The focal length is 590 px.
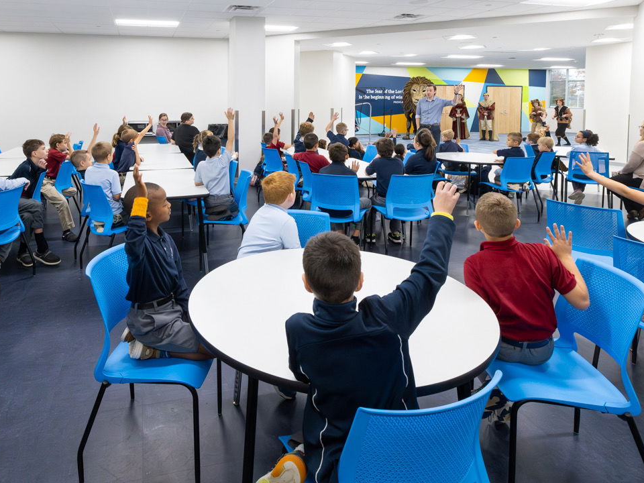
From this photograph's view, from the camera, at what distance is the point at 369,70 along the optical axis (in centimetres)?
2148

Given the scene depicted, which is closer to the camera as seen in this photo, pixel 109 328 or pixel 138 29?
pixel 109 328

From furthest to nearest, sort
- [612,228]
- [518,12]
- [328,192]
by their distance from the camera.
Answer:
[518,12], [328,192], [612,228]

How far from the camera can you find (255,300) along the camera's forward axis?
2.12 metres

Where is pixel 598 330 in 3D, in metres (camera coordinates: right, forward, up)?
(1.00, 2.29, -0.33)

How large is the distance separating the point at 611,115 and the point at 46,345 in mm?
14923

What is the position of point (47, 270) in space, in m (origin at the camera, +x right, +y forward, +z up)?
(-2.41, 4.91, -0.26)

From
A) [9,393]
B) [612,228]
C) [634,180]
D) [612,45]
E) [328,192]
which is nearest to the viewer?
[9,393]

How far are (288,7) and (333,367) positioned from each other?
8147mm

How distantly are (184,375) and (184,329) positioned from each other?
0.20 m

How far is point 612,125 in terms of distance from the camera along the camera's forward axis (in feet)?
49.6

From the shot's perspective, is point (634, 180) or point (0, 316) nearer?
point (0, 316)

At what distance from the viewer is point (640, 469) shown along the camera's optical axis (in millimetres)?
2414

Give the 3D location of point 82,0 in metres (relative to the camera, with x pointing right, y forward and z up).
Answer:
(-3.34, 7.84, 3.37)

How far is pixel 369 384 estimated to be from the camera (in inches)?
56.9

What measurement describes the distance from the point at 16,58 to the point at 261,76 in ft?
18.2

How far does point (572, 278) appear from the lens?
223 cm

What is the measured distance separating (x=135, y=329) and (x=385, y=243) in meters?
3.52

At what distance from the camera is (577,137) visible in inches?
358

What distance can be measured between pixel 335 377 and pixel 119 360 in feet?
3.66

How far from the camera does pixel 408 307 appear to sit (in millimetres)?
1585

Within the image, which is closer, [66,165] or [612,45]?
[66,165]

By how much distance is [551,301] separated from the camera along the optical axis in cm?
227
